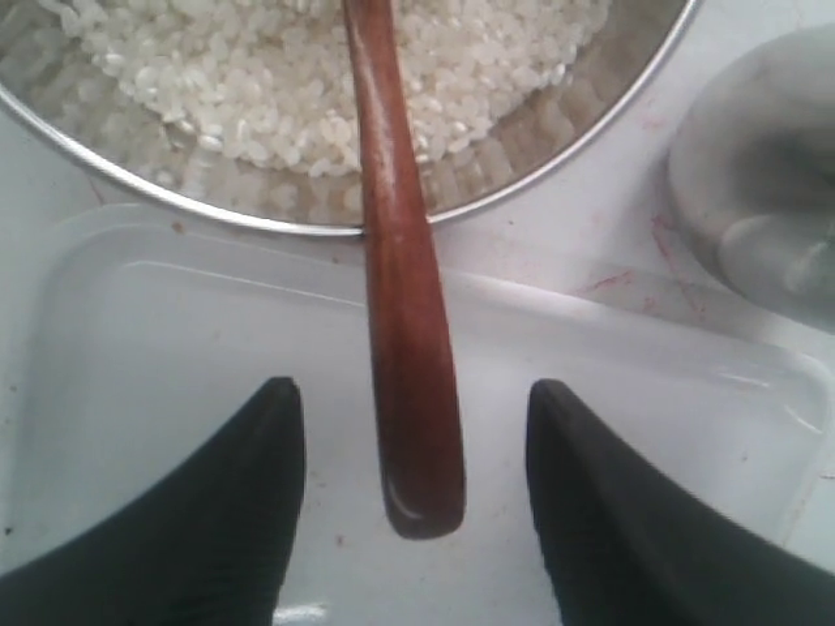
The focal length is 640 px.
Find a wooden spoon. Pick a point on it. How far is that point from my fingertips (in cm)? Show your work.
Where the fingertips would meet: pixel (412, 452), depth ≈ 12.0 cm
Wooden spoon: pixel (419, 424), depth ≈ 10.8 cm
Ahead = object depth - fingertip depth = 10.8 - 12.0 = -1.2 cm
Right of the fingertips ≈ 0.1 cm
Down from the fingertips ≈ -0.8 cm
Straight-line distance = √(ahead² + right² + down²) = √((-1.2)² + 0.1² + (-0.8)²) = 1.4 cm
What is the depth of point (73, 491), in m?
0.185
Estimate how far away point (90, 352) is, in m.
0.176
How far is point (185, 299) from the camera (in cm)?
17.8
